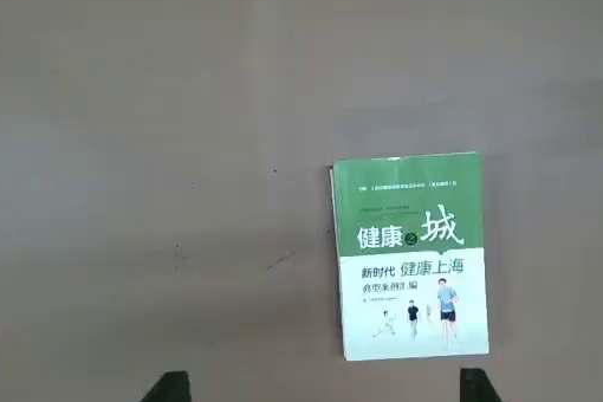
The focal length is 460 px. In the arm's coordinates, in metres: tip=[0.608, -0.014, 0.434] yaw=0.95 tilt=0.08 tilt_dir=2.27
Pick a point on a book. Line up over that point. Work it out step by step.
Book: at (408, 214)
Where the gripper would land: (341, 245)
Gap right in the picture ≈ 0.079 m
Gap up in the picture ≈ 0.036 m
Picture right, in the arm's axes = (cos(yaw), sin(yaw)) = (cos(0.95), sin(0.95)) = (0.582, 0.813)
Picture up, in the arm's axes = (-sin(yaw), cos(yaw)) = (-0.813, 0.582)
Move = gap right × picture right + gap up × picture up = 0.079 × (0.582, 0.813) + 0.036 × (-0.813, 0.582) = (0.017, 0.085) m
Target = tip + move = (0.608, -0.014) + (0.017, 0.085) = (0.625, 0.071) m
Length of the move = √(0.017² + 0.085²) = 0.087 m
Lined up before moving (within 0.02 m)? 0.087 ≥ 0.02, so no
